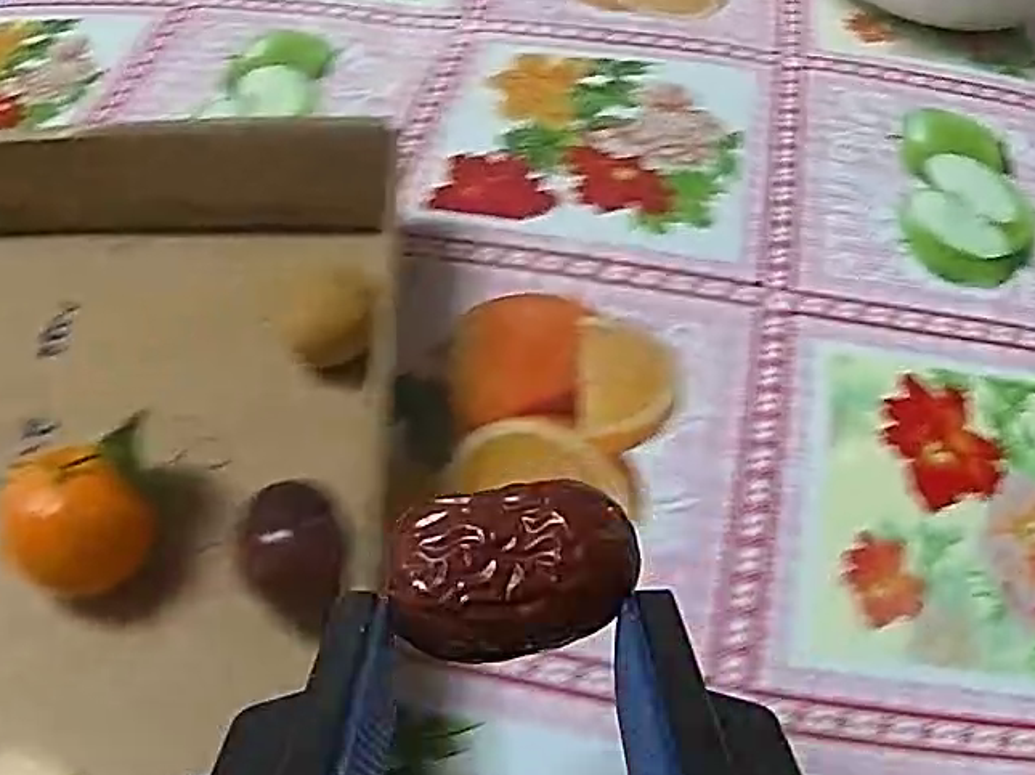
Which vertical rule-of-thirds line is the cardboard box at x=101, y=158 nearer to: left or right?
left
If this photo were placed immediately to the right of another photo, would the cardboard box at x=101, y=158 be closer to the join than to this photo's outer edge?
yes
